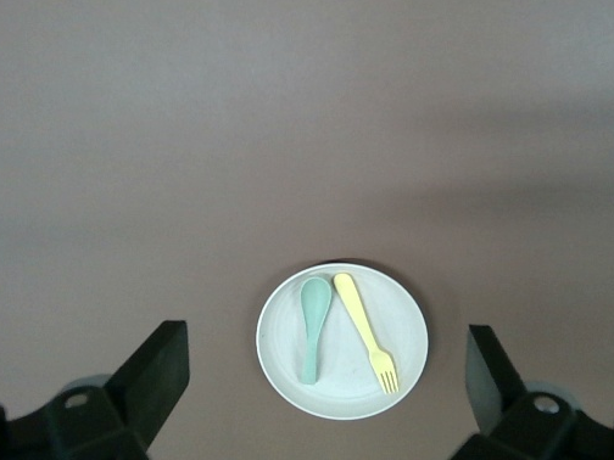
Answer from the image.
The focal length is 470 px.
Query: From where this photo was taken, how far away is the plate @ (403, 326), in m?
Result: The plate @ (403, 326) sits about 0.562 meters away.
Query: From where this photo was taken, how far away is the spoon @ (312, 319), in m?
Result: The spoon @ (312, 319) sits about 0.553 meters away.
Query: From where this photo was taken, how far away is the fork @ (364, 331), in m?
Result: The fork @ (364, 331) sits about 0.558 meters away.
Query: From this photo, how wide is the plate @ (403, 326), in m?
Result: I'd say 0.203 meters.
